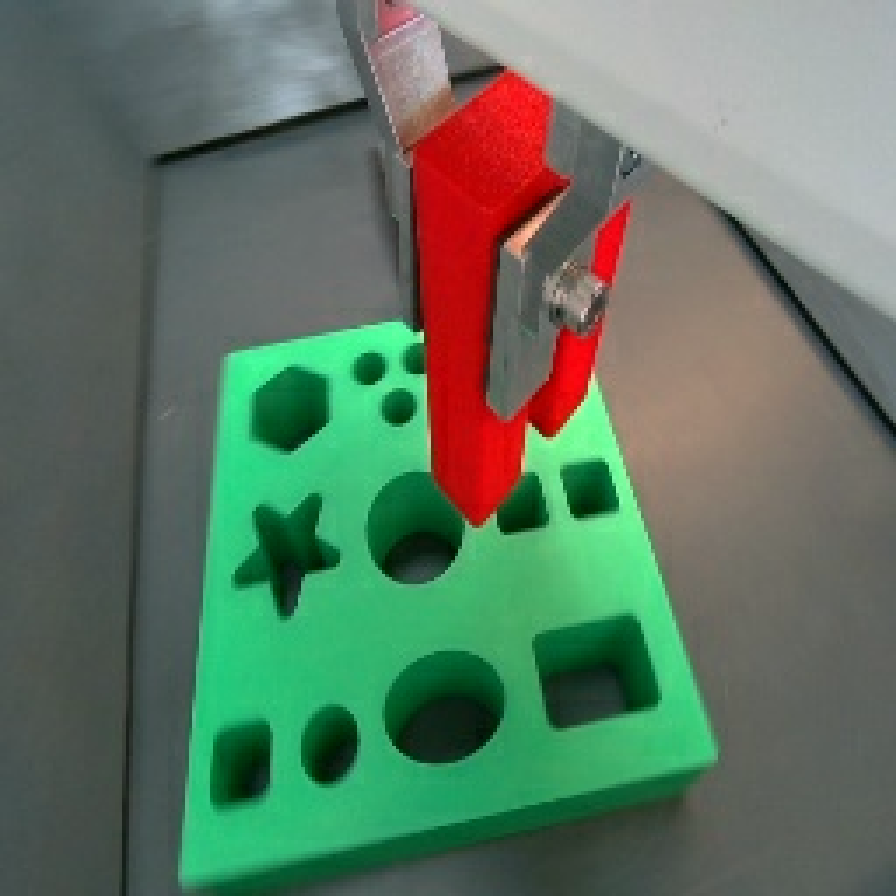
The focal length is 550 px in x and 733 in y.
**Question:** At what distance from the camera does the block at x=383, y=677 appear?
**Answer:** 0.256 meters.

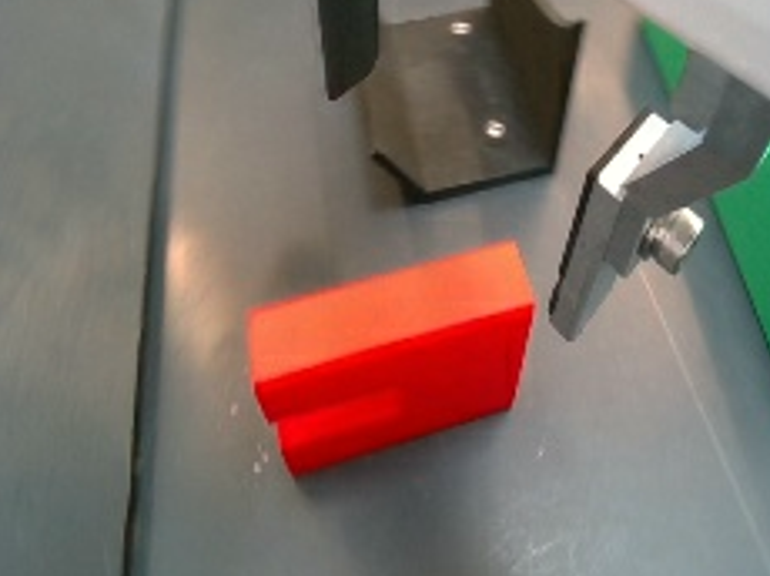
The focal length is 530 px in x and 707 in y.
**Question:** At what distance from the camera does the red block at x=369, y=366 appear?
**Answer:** 0.185 meters.

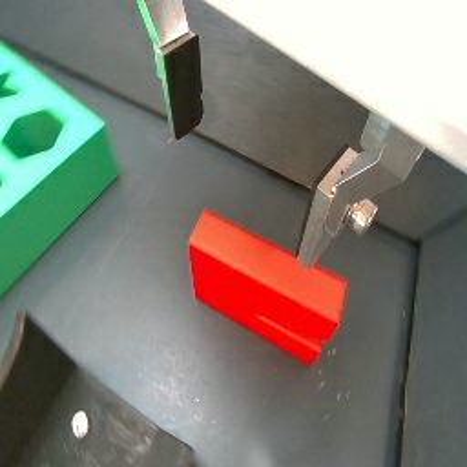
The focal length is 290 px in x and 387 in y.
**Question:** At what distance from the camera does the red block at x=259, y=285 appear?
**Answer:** 0.180 meters.

